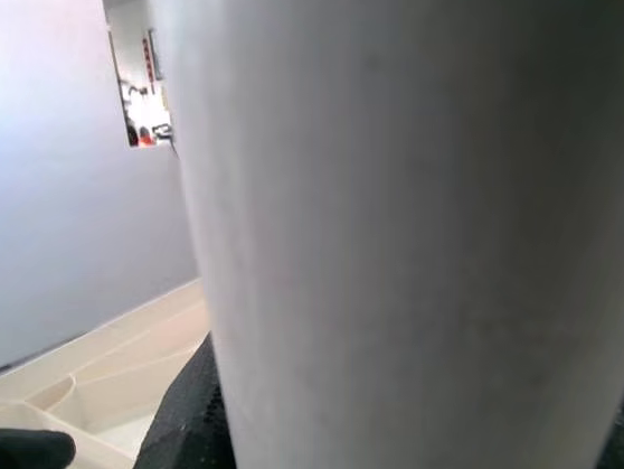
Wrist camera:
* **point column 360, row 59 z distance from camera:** 4.2 cm
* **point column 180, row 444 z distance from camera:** 6.1 cm
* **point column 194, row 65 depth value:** 5.0 cm
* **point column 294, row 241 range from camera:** 5.0 cm
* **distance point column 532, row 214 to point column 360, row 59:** 2.3 cm
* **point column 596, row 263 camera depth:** 4.8 cm
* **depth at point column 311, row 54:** 4.3 cm
